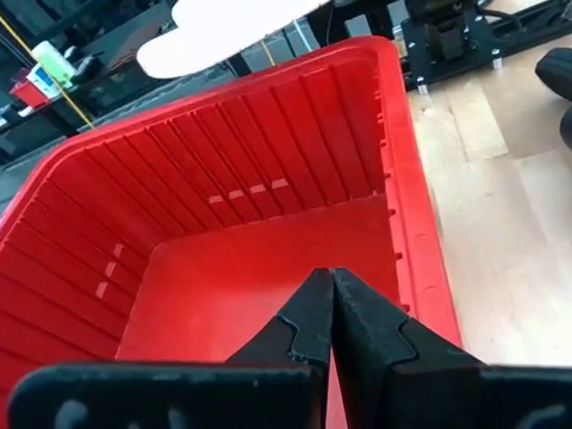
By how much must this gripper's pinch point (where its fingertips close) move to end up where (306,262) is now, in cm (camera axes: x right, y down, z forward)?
(1.3, 4.0, 37.1)

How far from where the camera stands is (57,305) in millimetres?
450

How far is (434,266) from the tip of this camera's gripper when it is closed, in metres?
0.104

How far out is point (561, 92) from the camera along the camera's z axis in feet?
1.398

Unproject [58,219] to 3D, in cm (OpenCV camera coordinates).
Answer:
(-27.8, 0.7, 47.6)

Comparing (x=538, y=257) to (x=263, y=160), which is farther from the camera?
(x=263, y=160)

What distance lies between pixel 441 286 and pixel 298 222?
13.69 inches

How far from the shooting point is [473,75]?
1.894 ft

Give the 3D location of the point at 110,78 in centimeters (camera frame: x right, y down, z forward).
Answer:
(-90.6, -70.3, 200.7)

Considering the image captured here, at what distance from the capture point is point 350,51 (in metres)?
0.368

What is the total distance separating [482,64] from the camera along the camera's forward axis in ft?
1.830

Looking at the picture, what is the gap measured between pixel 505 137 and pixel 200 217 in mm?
424

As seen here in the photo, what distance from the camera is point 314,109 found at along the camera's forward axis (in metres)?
0.414

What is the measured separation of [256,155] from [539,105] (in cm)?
36.7

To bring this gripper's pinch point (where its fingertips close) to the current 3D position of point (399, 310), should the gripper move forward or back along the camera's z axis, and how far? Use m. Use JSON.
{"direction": "back", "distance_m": 0.034}

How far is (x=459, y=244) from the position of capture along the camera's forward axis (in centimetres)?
42.1

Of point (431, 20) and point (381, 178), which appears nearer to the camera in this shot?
point (381, 178)

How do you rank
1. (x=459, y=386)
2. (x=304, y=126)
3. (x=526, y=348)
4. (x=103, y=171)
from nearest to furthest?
(x=459, y=386)
(x=526, y=348)
(x=304, y=126)
(x=103, y=171)

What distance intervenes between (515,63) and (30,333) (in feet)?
2.342

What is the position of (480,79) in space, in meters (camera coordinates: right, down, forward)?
(0.289, -0.201, 0.564)

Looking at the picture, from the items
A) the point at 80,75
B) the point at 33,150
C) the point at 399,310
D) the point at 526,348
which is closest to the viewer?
the point at 399,310

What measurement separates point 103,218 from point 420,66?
53.1cm

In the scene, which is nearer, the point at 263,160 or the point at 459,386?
the point at 459,386

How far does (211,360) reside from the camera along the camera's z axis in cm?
45.1

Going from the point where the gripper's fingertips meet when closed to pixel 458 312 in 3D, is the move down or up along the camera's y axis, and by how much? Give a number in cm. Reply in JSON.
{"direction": "down", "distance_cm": 7.7}

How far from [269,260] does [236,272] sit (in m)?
0.050

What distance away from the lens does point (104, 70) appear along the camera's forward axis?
2.021 metres
